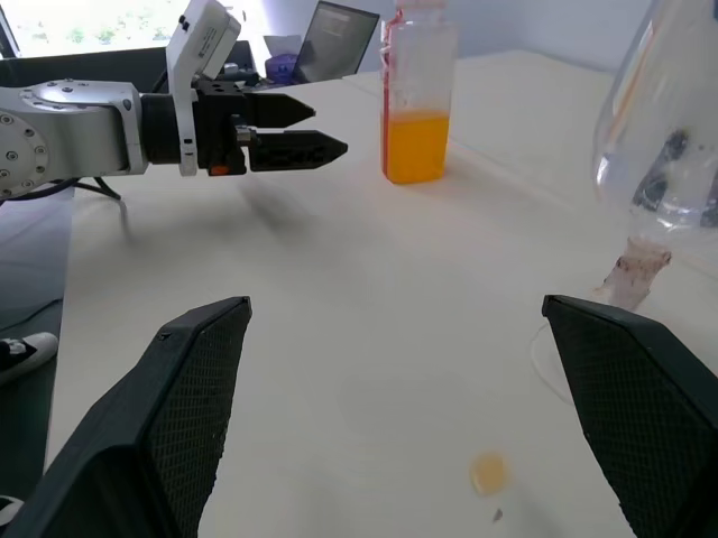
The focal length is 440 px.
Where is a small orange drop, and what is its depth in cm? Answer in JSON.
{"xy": [489, 472], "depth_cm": 18.9}
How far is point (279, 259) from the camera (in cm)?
31.7
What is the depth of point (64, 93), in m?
0.288
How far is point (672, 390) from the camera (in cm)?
6.3
